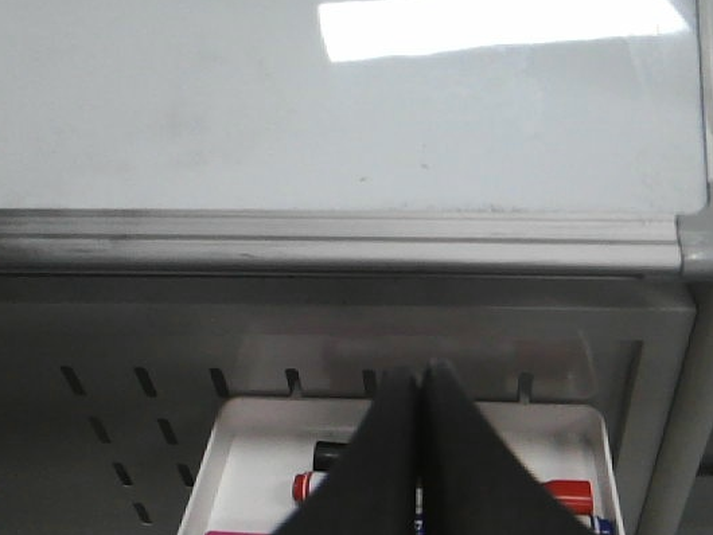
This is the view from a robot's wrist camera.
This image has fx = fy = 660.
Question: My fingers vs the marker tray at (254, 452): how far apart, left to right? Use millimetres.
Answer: About 85 millimetres left, I think.

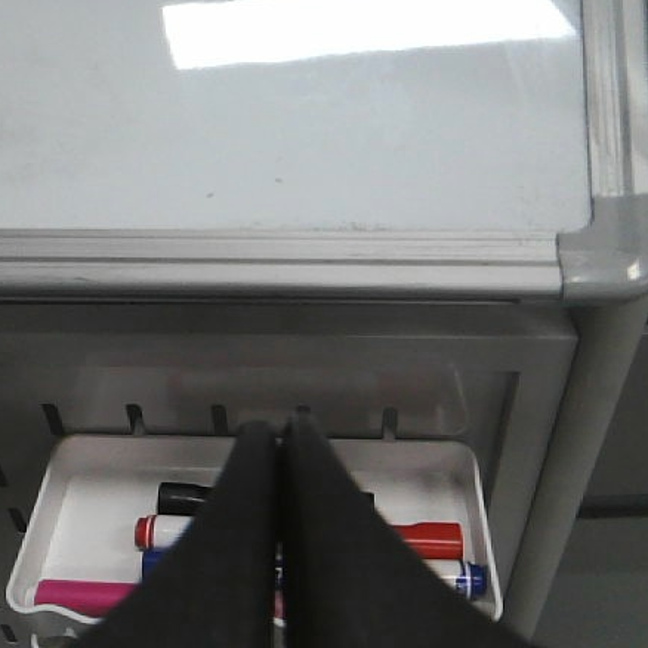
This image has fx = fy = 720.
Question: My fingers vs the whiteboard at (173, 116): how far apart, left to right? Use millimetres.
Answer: About 34 millimetres left, I think.

